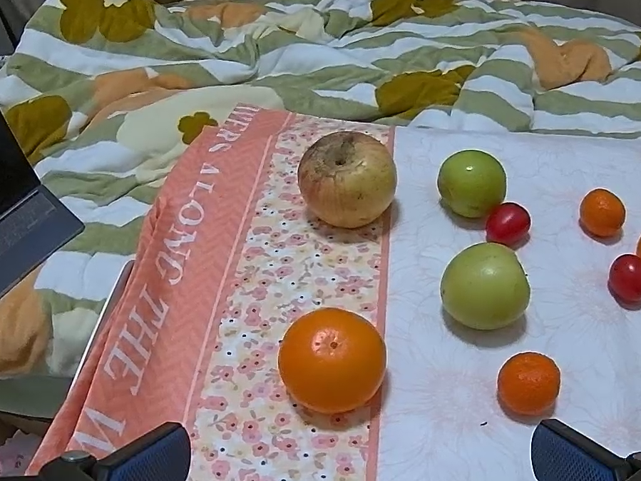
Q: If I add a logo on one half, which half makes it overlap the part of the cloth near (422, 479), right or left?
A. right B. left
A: A
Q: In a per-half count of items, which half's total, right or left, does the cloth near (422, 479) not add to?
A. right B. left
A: B
